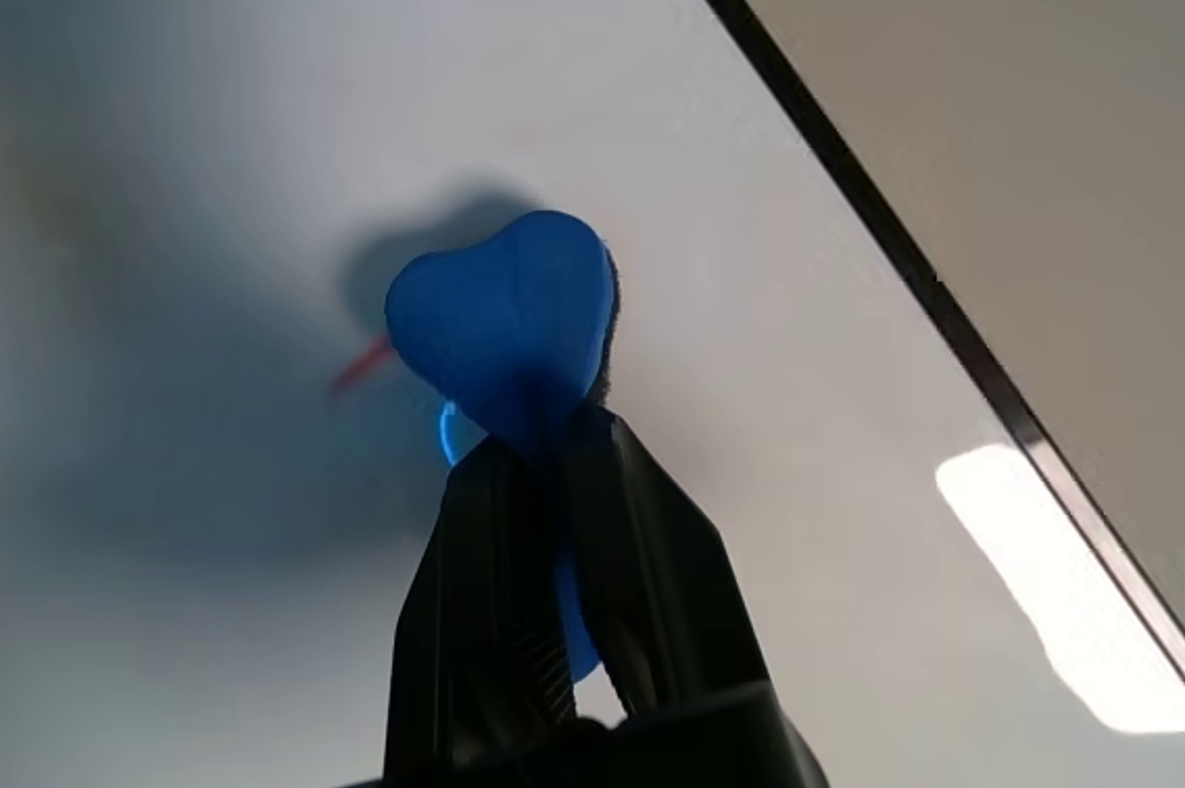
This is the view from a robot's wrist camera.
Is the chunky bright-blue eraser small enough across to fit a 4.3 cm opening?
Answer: yep
